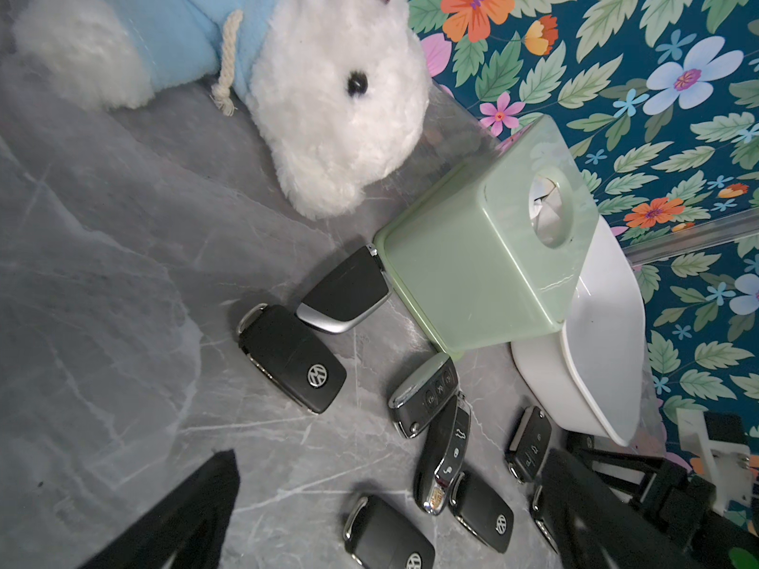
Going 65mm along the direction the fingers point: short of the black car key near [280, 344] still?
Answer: Yes.
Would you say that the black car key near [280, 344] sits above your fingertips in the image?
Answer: Yes.
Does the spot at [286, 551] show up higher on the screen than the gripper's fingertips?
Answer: No.
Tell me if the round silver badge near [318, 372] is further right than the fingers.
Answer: No.
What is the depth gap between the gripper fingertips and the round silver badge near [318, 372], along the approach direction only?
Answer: About 83mm.
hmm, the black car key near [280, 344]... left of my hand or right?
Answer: Going by the photo, left.
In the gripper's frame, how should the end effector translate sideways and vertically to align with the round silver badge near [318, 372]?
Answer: Go 46mm left and 38mm down.
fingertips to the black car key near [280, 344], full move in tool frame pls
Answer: Go 65mm left, 20mm down and 84mm forward.
